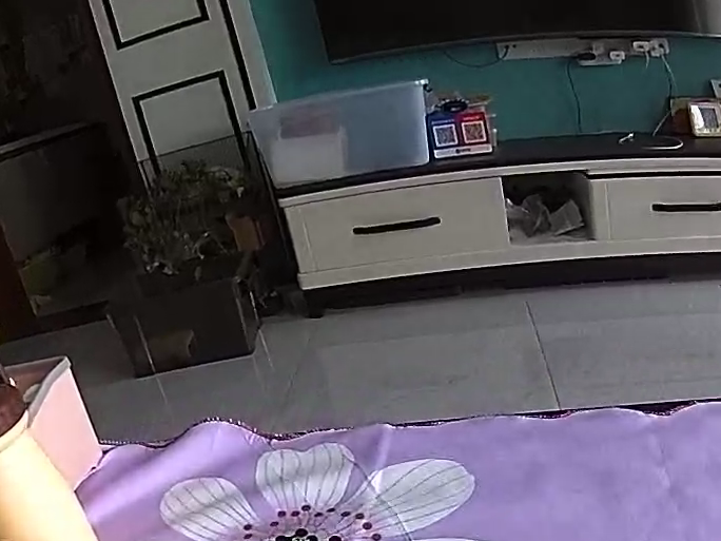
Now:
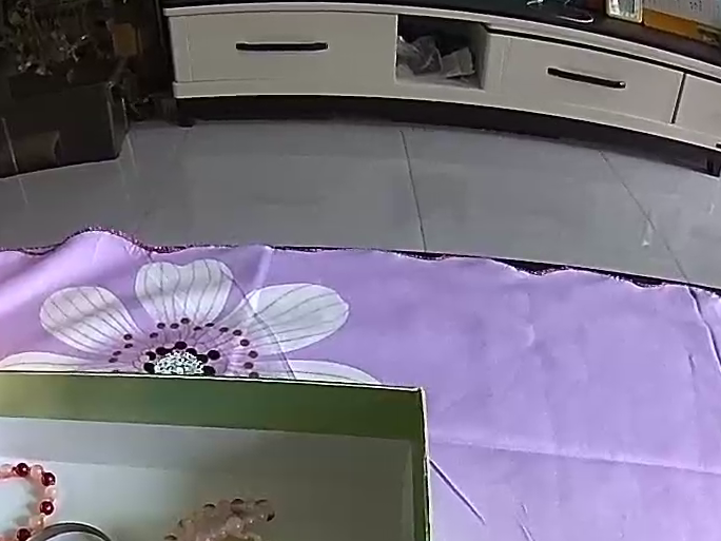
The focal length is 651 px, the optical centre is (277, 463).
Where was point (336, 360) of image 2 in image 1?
[463, 535]
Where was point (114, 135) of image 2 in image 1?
[246, 331]
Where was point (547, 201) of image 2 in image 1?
[675, 344]
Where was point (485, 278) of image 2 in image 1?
[613, 428]
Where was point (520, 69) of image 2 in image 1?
[625, 211]
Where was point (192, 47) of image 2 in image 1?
[311, 237]
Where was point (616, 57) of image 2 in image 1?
[713, 178]
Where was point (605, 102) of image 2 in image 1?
[711, 228]
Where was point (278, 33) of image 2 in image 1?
[391, 212]
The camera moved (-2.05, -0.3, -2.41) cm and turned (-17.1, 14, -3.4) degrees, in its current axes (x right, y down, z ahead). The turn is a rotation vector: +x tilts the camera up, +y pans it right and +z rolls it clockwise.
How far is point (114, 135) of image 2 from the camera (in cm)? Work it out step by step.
Match in image 1: (246, 331)
Lens distortion: too large to triangulate
Estimated depth ≈ 153.4 cm
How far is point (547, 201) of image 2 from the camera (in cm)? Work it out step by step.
Match in image 1: (675, 344)
Lens distortion: too large to triangulate
Estimated depth ≈ 140.3 cm
